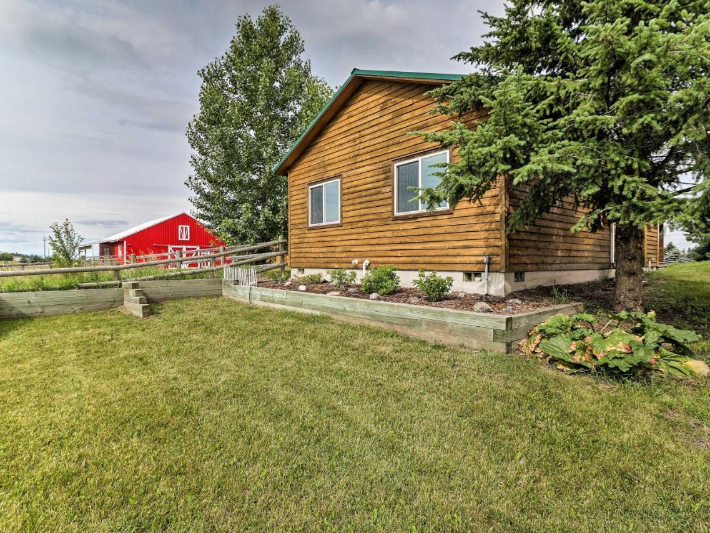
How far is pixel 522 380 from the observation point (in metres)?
3.40

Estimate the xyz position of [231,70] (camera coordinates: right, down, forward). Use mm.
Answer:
(-7152, -11317, 18561)

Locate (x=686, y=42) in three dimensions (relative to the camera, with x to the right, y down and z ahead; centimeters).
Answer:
(359, -243, 348)

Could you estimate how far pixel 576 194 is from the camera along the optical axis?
5551mm

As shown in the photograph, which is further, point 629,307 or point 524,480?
point 629,307

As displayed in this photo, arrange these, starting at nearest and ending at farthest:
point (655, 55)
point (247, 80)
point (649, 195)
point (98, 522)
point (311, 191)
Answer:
point (98, 522) < point (655, 55) < point (649, 195) < point (311, 191) < point (247, 80)

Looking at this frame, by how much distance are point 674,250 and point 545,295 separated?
17.7 meters

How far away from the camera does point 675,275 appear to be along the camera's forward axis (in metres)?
9.52

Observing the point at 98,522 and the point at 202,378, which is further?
the point at 202,378

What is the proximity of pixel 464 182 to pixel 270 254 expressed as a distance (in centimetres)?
767

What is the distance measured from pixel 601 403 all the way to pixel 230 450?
3182 millimetres

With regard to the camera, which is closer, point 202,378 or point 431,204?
point 202,378

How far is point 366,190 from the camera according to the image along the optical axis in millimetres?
8226

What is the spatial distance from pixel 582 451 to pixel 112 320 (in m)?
7.80

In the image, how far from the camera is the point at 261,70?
59.2 feet

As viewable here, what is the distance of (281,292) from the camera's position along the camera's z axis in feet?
24.4

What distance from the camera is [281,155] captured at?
17.6 m

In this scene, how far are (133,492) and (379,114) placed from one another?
8.12 metres

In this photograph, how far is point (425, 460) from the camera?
2207mm

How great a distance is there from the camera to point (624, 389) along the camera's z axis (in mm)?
3170

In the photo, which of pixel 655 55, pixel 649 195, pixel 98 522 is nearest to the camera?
pixel 98 522

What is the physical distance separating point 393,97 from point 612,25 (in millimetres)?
4722

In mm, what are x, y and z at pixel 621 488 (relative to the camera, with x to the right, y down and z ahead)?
(1624, 1355, 1961)
